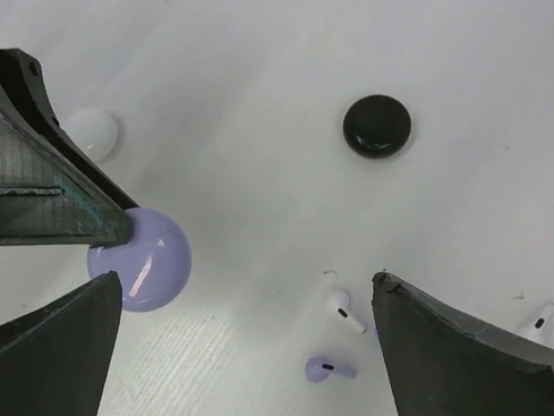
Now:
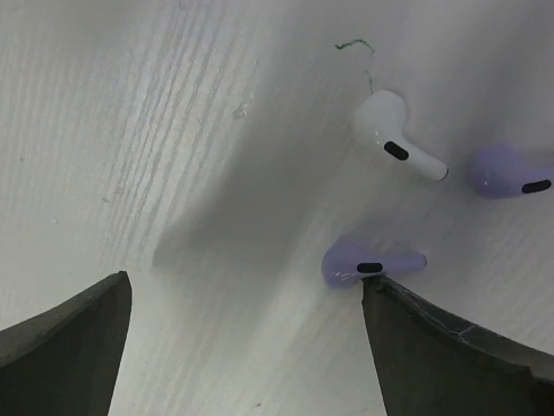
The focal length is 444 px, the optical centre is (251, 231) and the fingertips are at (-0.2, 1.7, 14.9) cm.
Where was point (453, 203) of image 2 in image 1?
[369, 346]
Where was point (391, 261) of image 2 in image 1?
[338, 367]
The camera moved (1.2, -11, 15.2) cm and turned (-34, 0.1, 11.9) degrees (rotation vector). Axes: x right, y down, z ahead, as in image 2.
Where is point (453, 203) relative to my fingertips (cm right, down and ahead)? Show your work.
In image 1: (369, 346)
Lens distortion: small
With the camera's turn undone = (369, 346) rotated by (34, -0.1, -11.9) degrees = (366, 47)
Disparity in y = 47 − 203 = -156 px
Pixels from centre = 47 − 231 = -184 px
Depth = (focal length × move down − pixels from centre × move ahead) ÷ disparity = (444 × (-11) − (-184) × 15.2) ÷ (-156) = (-4884 − (-2796.8)) ÷ (-156) = -2087.2 ÷ (-156) = 13.4 cm
Right of the camera = (x − centre x) × depth ÷ focal length = (453 − 251) × 13.4 ÷ 444 = 6.1 cm
Down from the camera = (y − centre y) × depth ÷ focal length = (203 − 231) × 13.4 ÷ 444 = -0.8 cm
From the fingertips = (right, down, depth) − fingertips = (6.1, -0.8, 13.4) − (-0.2, 1.7, 14.9) = (6.3, -2.5, -1.5) cm
Would the fingertips close on that exact spot? no
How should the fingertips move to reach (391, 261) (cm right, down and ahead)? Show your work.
In image 1: (338, 367)
Lens distortion: small
With the camera's turn undone = (338, 367) rotated by (34, -0.1, -11.9) degrees = (336, 76)
Disparity in y = 76 − 261 = -185 px
Pixels from centre = 76 − 231 = -155 px
Depth = (focal length × move down − pixels from centre × move ahead) ÷ disparity = (444 × (-11) − (-155) × 15.2) ÷ (-185) = (-4884 − (-2356)) ÷ (-185) = -2528 ÷ (-185) = 13.7 cm
Right of the camera = (x − centre x) × depth ÷ focal length = (391 − 251) × 13.7 ÷ 444 = 4.3 cm
Down from the camera = (y − centre y) × depth ÷ focal length = (261 − 231) × 13.7 ÷ 444 = 0.9 cm
From the fingertips = (right, down, depth) − fingertips = (4.3, 0.9, 13.7) − (-0.2, 1.7, 14.9) = (4.5, -0.8, -1.2) cm
Would the fingertips close on that exact spot? maybe
